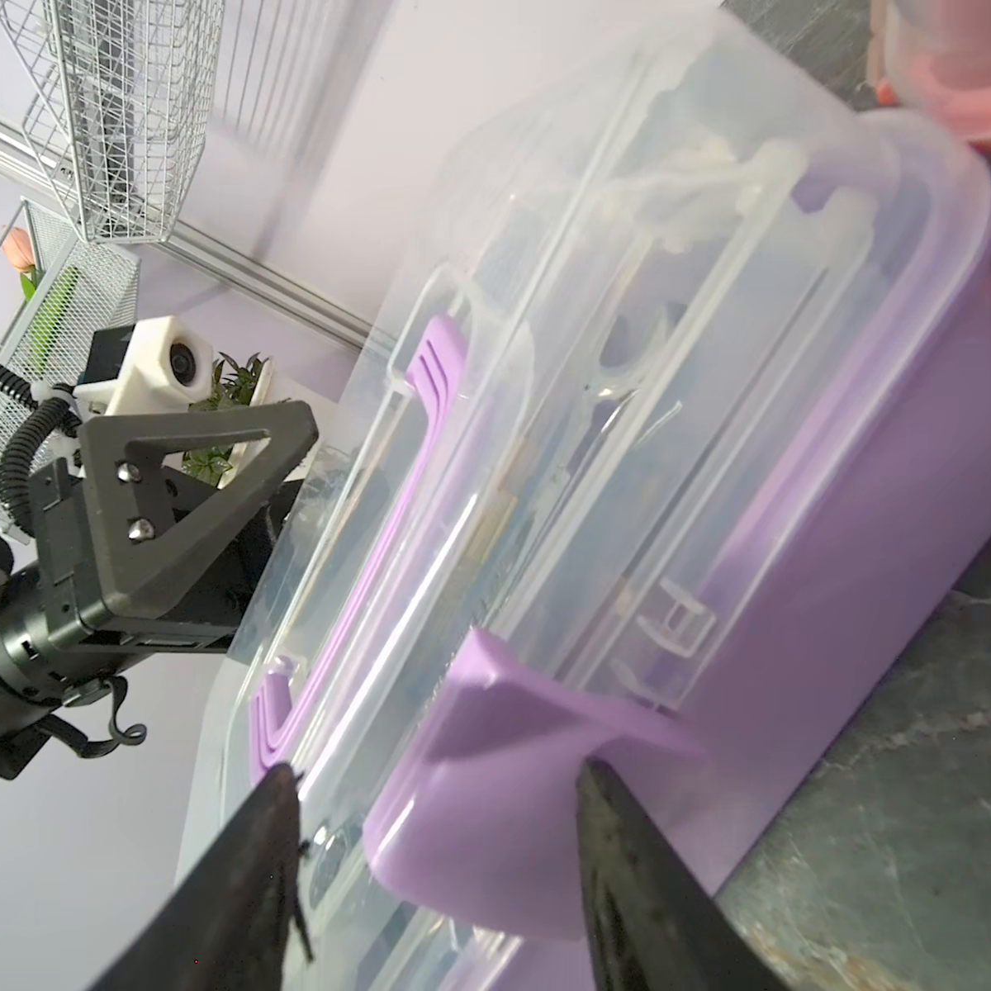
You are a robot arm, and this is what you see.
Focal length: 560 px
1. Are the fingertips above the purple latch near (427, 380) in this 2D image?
no
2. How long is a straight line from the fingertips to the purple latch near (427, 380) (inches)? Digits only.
3.7
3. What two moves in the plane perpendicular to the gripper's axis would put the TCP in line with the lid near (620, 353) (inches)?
right by 1.3, up by 2.5
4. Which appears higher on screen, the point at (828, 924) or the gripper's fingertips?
the gripper's fingertips
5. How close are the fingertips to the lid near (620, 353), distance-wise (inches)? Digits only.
3.1
